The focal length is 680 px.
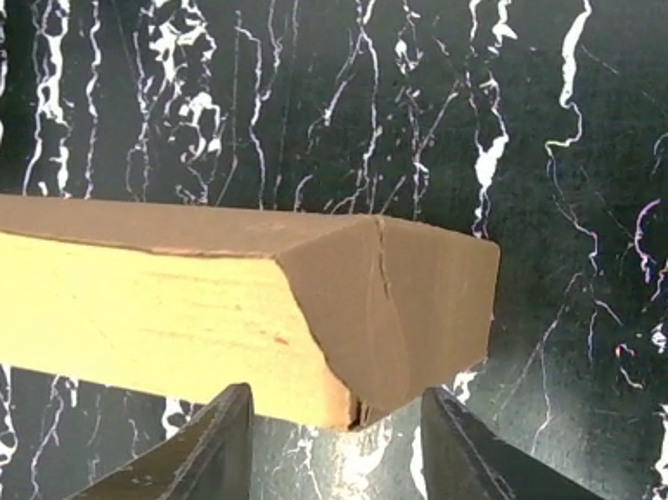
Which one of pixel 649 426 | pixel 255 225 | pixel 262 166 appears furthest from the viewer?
pixel 262 166

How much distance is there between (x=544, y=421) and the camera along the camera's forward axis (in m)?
0.34

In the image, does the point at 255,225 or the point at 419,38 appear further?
the point at 419,38

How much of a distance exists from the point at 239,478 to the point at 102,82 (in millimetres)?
410

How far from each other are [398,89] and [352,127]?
0.111 ft

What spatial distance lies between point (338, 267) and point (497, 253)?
202 millimetres

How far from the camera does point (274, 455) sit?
40.2 cm

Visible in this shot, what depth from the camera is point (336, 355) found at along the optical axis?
0.546ft

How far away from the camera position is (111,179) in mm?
469

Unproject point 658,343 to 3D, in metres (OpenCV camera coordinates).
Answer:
(0.158, 0.046, 0.324)

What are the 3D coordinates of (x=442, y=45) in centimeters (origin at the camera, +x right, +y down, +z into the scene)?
(6.0, -11.2, 38.2)

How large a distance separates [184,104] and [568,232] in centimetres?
25.4

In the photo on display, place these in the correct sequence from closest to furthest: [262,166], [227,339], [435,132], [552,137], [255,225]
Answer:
[255,225]
[227,339]
[552,137]
[435,132]
[262,166]

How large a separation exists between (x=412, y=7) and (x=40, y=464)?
15.56 inches

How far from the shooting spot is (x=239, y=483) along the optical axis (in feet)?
0.40

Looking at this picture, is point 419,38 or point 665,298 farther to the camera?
point 419,38

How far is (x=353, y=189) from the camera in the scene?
1.300ft

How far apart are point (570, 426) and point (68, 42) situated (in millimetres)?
419

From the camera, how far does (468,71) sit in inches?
14.75

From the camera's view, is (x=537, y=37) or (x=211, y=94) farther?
(x=211, y=94)

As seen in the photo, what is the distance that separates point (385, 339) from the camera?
0.20 m

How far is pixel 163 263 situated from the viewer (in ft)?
0.70

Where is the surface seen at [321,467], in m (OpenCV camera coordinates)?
(-0.008, 0.128, 0.390)
